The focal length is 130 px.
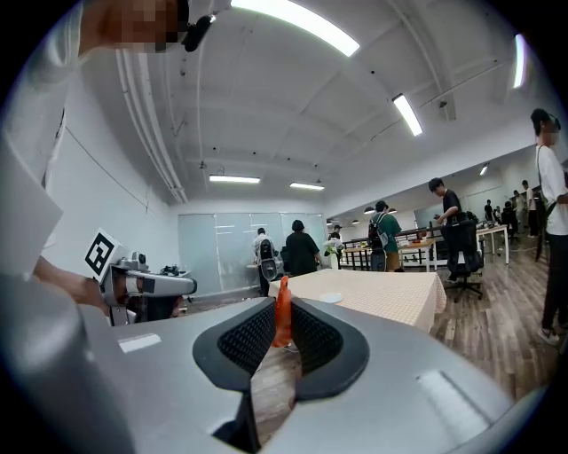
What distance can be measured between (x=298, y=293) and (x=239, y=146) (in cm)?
348.9

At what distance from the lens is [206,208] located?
3.61m

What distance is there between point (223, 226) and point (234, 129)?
2571 mm

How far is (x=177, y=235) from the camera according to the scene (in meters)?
3.10

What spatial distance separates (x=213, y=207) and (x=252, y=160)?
1779 millimetres

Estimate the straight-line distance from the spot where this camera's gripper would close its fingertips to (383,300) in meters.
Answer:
0.76

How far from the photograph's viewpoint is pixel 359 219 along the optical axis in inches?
246.26

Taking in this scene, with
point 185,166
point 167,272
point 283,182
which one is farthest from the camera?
point 283,182

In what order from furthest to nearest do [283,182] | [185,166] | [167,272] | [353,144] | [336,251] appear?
[283,182] → [353,144] → [185,166] → [167,272] → [336,251]

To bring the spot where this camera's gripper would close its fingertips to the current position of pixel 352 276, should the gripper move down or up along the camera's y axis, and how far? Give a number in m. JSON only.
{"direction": "down", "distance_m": 0.377}

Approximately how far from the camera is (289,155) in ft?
11.84

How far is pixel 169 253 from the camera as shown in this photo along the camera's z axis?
2.80 meters

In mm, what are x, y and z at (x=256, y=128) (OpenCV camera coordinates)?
(-606, -2236, 2522)

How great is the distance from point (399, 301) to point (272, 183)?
187.85 inches

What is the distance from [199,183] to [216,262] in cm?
243.7

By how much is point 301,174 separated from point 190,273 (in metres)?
4.61

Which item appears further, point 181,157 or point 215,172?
point 215,172

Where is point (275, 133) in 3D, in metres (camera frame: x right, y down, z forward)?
(-0.186, -2.260, 2.766)

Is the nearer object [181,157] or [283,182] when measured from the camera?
[181,157]

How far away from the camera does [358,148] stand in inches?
95.14

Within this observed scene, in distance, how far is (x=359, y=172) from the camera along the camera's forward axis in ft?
12.66

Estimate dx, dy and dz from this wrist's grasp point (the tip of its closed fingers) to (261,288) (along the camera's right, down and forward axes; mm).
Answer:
(-583, 1540, 3280)

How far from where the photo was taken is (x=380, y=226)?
1913mm

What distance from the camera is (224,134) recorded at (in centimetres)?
250.3

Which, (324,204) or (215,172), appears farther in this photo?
(324,204)

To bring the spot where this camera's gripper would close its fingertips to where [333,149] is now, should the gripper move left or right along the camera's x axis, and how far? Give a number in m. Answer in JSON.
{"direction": "right", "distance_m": 1.475}

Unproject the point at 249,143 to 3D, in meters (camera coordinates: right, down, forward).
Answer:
(-0.832, -2.130, 2.934)
